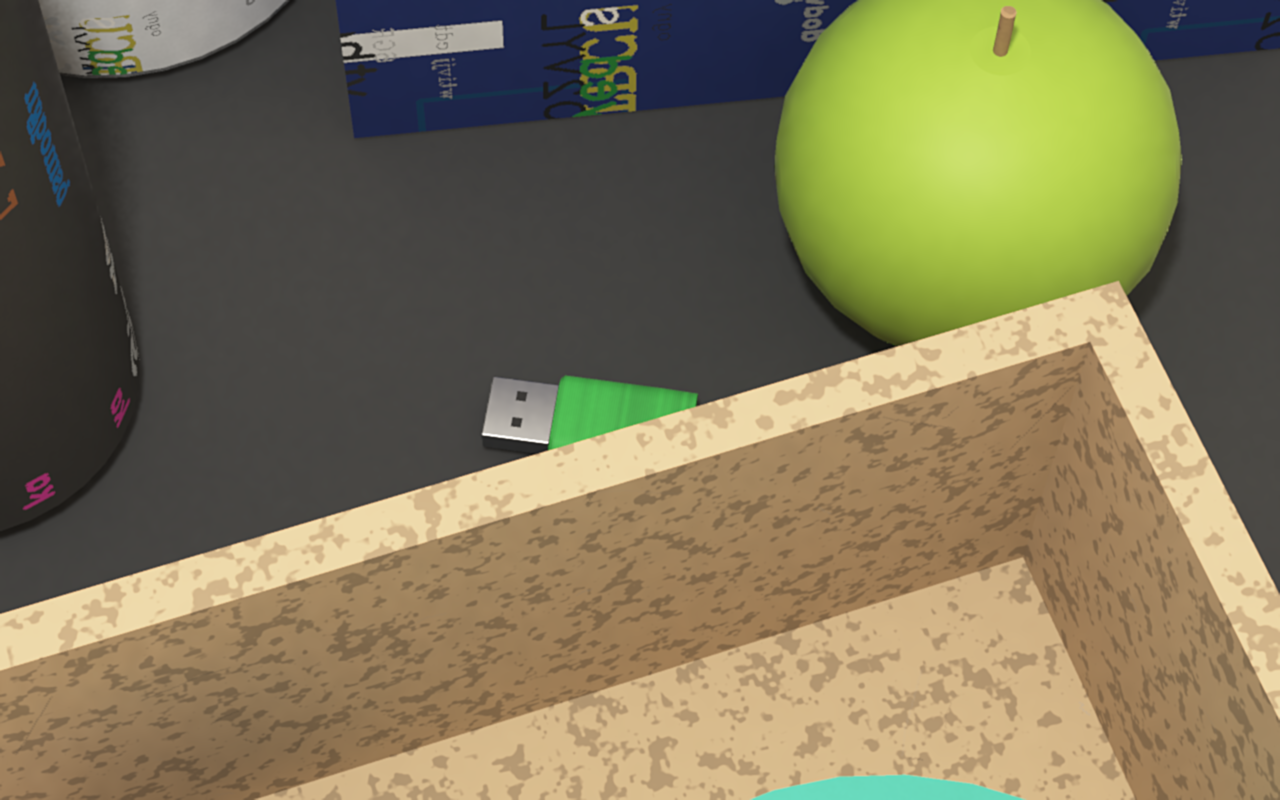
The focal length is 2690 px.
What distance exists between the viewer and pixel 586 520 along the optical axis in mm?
392

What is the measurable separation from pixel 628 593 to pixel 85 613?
8.7 centimetres

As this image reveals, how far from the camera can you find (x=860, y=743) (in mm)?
443

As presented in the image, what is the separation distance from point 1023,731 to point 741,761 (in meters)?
0.05

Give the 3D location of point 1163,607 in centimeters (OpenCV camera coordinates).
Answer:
(7.8, 3.1, 40.1)

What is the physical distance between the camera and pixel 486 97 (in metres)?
0.50

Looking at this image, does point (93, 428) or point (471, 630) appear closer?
point (471, 630)

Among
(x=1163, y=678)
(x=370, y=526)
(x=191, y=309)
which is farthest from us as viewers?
(x=191, y=309)

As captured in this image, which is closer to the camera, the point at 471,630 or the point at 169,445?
the point at 471,630

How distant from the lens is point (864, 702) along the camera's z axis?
44.7cm

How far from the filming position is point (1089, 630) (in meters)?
0.44

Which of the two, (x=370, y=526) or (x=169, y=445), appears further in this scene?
(x=169, y=445)

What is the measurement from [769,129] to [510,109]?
4.9 centimetres

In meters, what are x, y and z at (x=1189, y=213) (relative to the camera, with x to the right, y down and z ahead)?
(0.102, -0.035, 0.500)

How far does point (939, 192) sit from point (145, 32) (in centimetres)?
15.7

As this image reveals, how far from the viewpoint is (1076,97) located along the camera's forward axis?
1.430 ft

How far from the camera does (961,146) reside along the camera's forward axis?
433 millimetres

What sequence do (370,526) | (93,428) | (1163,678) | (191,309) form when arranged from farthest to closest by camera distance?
(191,309) → (93,428) → (1163,678) → (370,526)

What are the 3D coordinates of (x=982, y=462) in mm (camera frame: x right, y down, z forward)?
(54, 10, 422)

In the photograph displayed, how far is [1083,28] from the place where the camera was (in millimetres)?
444

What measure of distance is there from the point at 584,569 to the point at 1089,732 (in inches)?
3.79

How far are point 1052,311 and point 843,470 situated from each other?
0.04 m

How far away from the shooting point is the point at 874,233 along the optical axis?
441mm
